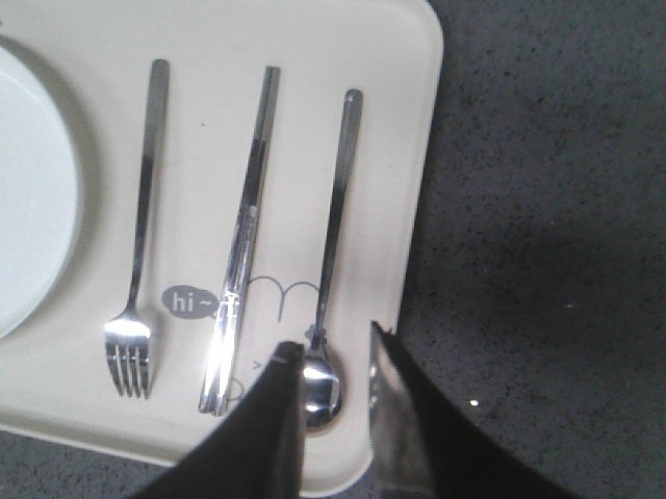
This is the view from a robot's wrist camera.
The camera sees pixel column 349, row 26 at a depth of 27.7 cm.
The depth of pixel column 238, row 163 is 28.2 cm.
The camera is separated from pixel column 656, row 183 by 26.2 cm.
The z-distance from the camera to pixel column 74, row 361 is 28.8 cm.
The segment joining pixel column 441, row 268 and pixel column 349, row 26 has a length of 13.9 cm.
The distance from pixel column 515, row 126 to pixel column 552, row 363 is 12.4 cm.
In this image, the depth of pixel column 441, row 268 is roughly 27.1 cm.
